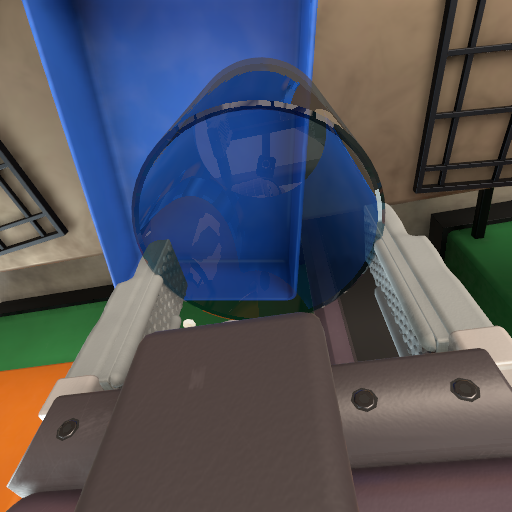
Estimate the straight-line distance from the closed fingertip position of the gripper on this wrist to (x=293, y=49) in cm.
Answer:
30.2

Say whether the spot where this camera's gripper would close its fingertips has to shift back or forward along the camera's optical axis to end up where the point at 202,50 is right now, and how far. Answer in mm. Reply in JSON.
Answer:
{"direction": "forward", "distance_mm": 210}

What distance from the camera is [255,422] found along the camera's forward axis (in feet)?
0.14

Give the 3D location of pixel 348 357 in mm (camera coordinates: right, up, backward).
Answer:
(181, -199, -672)

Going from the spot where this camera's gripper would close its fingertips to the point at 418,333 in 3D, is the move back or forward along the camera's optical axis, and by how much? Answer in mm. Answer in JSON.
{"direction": "back", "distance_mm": 70}

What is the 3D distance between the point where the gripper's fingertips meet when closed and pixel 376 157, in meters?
0.34

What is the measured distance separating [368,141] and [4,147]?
0.46m

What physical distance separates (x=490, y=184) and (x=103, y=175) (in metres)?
0.49

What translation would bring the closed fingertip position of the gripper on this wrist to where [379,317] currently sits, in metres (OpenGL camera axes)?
(0.260, -0.136, -0.580)

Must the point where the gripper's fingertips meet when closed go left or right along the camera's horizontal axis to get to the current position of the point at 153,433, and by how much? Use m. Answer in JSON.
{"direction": "left", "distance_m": 0.019}

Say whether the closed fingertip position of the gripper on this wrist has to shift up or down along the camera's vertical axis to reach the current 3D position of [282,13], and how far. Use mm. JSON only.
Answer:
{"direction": "up", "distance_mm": 243}

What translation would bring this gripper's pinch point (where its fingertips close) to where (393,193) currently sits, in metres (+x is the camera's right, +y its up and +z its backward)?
(0.181, 0.081, -0.307)

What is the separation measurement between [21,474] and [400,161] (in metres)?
0.47

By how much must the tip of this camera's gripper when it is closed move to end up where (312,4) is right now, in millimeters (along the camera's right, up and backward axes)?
(40, 199, -119)

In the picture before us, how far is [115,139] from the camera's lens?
0.42 metres

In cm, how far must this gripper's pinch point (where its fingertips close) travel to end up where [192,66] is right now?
30.8

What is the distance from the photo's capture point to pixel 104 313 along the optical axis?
0.12 metres

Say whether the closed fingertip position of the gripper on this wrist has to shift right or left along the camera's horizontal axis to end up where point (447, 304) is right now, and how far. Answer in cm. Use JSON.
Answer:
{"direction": "right", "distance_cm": 4.5}

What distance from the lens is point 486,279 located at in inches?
44.27

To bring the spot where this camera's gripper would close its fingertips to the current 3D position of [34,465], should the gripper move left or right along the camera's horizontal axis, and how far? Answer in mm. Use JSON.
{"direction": "left", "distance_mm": 49}
